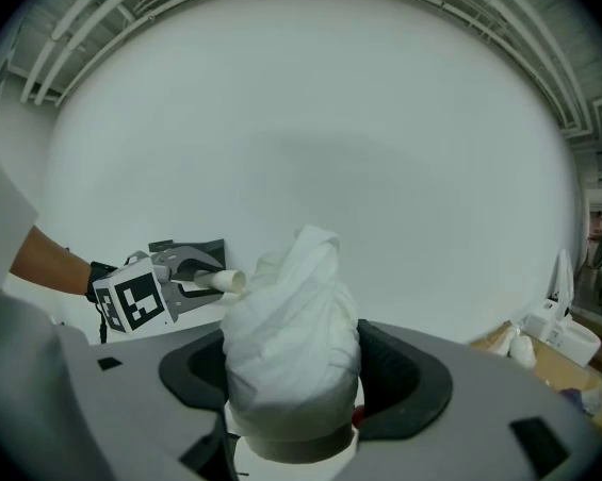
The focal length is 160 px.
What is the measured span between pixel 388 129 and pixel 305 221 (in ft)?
1.099

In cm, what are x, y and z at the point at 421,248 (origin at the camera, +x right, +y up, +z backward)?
(33.6, -2.3, -38.9)

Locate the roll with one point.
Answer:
(291,329)

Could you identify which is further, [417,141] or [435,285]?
[435,285]

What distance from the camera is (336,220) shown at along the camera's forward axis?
379mm

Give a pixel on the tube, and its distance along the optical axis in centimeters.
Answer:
(222, 279), 26.7 centimeters

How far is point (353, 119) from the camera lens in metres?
0.342

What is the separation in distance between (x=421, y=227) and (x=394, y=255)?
113 millimetres

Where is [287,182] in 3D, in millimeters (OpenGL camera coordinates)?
(-33, 138, -368)

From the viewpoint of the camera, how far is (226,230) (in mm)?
386

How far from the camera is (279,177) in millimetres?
366

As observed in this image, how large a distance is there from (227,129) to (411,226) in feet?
1.806

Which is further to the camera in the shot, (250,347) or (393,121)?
(393,121)

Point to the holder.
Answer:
[215, 252]

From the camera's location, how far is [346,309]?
9.5 centimetres

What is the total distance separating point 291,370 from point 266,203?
351mm

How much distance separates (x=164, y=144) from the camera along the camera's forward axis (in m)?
0.355

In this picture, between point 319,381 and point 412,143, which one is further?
point 412,143

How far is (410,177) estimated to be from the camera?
1.188 feet

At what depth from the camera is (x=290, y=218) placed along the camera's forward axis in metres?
0.380
